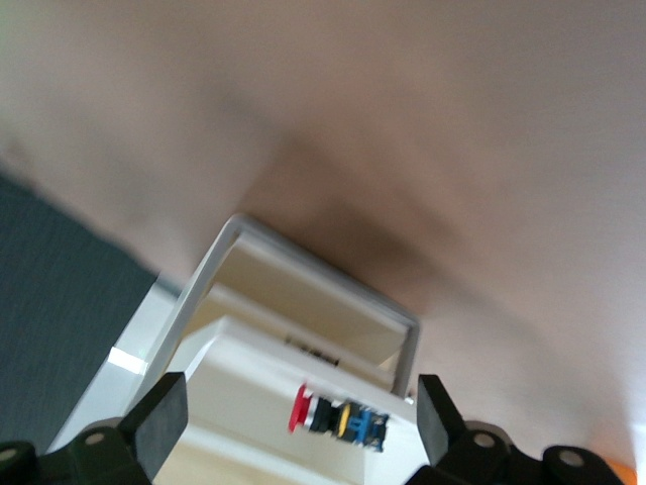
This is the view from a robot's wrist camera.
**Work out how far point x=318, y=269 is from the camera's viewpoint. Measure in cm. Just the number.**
46.7

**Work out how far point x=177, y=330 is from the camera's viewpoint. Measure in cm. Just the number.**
37.1

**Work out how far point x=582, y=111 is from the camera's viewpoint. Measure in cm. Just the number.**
19.9

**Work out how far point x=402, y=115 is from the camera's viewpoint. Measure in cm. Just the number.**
24.4

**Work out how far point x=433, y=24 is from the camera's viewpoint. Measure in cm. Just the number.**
19.0

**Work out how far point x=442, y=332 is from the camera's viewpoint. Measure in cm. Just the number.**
52.3

